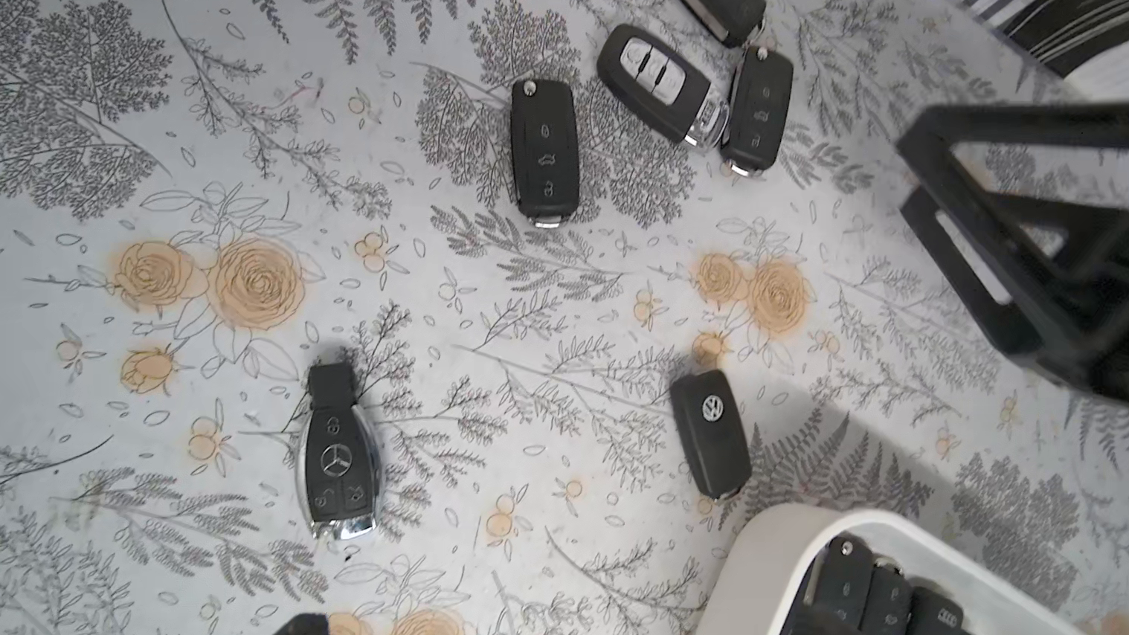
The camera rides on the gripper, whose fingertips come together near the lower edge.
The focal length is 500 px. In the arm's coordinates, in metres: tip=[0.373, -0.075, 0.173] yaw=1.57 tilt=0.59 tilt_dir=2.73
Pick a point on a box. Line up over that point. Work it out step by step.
Box: at (718, 631)
Spot straight below the gripper: (467, 477)
Error right in the image ≈ 0.124 m
Error up in the image ≈ -0.073 m
Image right, in the arm's axes = (cos(yaw), sin(yaw)) = (cos(1.57), sin(1.57)) = (0.001, 1.000)
Image up, in the arm's axes = (-sin(yaw), cos(yaw)) = (-1.000, 0.001)
Move = error right × image right + error up × image up = 0.124 × (0.001, 1.000) + (-0.073) × (-1.000, 0.001) = (0.073, 0.124) m
New position = tip + move = (0.373, -0.075) + (0.073, 0.124) = (0.446, 0.049) m
Length of the move = √(0.073² + 0.124²) = 0.144 m
Lined up before the move (within 0.02 m)? 0.144 ≥ 0.02, so no
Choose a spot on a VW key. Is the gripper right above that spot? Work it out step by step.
VW key: at (711, 436)
Spot straight below the gripper: (467, 477)
Error right in the image ≈ 0.128 m
Error up in the image ≈ 0.018 m
Image right, in the arm's axes = (cos(yaw), sin(yaw)) = (cos(1.57), sin(1.57)) = (0.001, 1.000)
Image up, in the arm's axes = (-sin(yaw), cos(yaw)) = (-1.000, 0.001)
Move = error right × image right + error up × image up = 0.128 × (0.001, 1.000) + 0.018 × (-1.000, 0.001) = (-0.018, 0.128) m
New position = tip + move = (0.373, -0.075) + (-0.018, 0.128) = (0.355, 0.053) m
Length of the move = √((-0.018)² + 0.128²) = 0.129 m
Lined up (within 0.02 m)? 0.129 ≥ 0.02, so no
